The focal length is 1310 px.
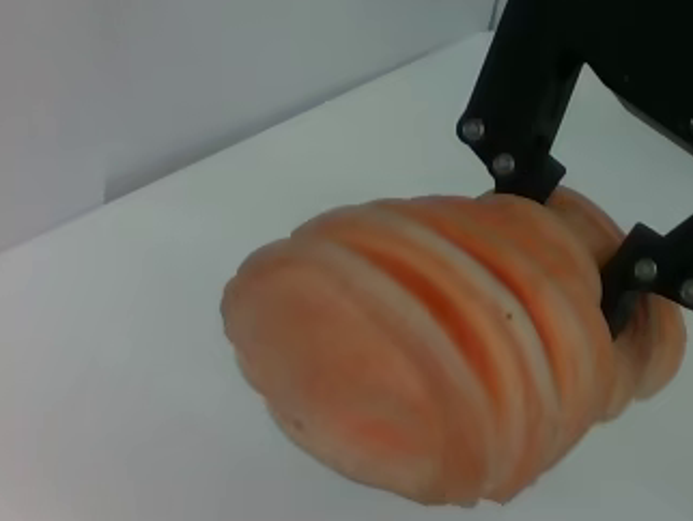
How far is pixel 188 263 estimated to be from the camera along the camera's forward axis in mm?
548

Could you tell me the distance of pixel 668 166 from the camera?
27.93 inches

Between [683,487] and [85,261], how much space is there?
0.250m

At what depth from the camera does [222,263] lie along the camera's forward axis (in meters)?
0.552

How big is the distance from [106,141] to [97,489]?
181 mm

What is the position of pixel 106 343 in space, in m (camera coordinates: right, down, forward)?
(-0.088, 0.031, 0.491)

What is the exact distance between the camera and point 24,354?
1.568 feet

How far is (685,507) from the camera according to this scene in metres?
0.455

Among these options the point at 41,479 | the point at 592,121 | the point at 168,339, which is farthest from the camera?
the point at 592,121

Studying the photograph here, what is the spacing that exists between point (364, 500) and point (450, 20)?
1.387 feet

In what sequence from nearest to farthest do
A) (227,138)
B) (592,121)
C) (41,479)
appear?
(41,479), (227,138), (592,121)

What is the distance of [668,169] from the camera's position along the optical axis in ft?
2.318

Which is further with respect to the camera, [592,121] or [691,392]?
[592,121]

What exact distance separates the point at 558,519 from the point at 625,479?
0.038 m

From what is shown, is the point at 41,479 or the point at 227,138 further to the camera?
the point at 227,138

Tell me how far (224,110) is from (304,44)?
6.2cm

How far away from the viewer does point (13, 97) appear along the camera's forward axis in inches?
19.40

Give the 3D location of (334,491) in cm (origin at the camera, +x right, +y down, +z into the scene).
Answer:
(-0.4, 7.7, 43.6)

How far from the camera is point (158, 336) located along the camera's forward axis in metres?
0.500

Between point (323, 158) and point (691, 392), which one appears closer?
point (691, 392)

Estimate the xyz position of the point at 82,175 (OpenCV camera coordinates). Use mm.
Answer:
(-109, -35, 549)

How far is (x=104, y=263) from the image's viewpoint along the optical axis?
0.538 m

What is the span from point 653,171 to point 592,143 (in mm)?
39
